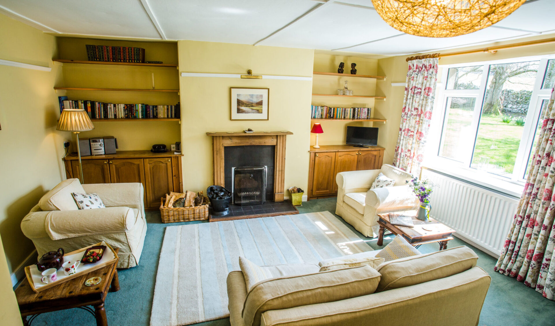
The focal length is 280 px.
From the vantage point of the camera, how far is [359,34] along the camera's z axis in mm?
2984

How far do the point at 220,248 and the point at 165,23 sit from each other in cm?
253

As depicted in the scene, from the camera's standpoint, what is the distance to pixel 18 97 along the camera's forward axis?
287cm

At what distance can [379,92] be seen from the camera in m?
5.21

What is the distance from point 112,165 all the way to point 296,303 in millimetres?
3625

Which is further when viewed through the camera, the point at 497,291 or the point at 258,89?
the point at 258,89

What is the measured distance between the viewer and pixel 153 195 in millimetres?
4219

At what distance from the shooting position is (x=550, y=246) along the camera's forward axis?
2588 mm

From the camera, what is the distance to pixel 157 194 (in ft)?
13.9

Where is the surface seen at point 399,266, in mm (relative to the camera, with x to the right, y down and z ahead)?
(712, 608, 1629)

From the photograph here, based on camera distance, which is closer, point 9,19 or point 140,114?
point 9,19

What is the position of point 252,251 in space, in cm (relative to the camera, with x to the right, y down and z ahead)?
(-29, 104, 325)

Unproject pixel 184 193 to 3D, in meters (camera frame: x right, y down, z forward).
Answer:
(-1.40, 0.47, 4.21)

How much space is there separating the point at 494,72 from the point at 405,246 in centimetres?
282

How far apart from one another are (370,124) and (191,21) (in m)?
3.77

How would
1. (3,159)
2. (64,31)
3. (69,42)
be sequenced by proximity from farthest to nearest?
(69,42) > (64,31) > (3,159)

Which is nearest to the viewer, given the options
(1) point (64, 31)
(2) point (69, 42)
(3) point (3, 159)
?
(3) point (3, 159)

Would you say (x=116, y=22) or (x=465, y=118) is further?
(x=465, y=118)

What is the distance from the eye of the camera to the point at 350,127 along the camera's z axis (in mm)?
5215

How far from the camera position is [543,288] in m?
2.66

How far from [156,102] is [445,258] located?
425cm

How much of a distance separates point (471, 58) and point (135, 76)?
15.3 ft

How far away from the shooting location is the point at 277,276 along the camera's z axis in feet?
6.69
